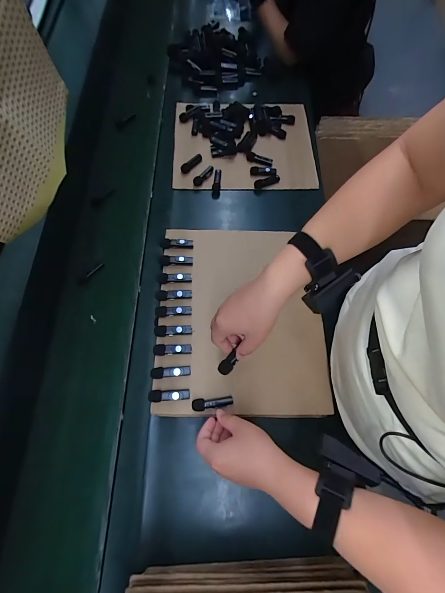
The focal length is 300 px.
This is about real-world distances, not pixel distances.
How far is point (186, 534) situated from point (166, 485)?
0.074 m

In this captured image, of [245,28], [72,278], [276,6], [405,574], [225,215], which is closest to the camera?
[405,574]

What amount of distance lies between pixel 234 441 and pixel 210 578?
0.621ft

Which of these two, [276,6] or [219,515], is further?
[276,6]

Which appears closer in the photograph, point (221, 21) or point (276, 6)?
point (276, 6)

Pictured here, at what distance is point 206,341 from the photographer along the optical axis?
0.516 meters

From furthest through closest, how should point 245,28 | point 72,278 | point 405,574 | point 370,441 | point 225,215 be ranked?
1. point 245,28
2. point 225,215
3. point 72,278
4. point 370,441
5. point 405,574

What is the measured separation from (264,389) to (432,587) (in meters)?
0.284

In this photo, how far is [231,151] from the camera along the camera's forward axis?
2.430 feet

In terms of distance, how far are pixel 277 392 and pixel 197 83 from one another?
2.785 feet

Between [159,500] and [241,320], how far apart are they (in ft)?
1.112

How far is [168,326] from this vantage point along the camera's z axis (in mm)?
518

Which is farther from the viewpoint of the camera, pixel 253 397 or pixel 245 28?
pixel 245 28

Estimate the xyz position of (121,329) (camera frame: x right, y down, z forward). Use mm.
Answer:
(-204, 67, 601)

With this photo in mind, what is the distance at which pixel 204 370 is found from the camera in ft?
1.625

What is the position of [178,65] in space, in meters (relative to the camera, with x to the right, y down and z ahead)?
(-0.125, -0.655, 0.842)

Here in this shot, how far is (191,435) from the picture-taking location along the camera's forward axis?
50.8 cm

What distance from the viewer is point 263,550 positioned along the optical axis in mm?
461

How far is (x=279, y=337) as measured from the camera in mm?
498

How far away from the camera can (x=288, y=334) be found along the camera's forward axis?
0.498 m

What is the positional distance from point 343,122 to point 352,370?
2.500 ft

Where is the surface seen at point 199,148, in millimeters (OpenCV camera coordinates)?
(-57, -371, 743)

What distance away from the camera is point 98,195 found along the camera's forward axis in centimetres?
71.3
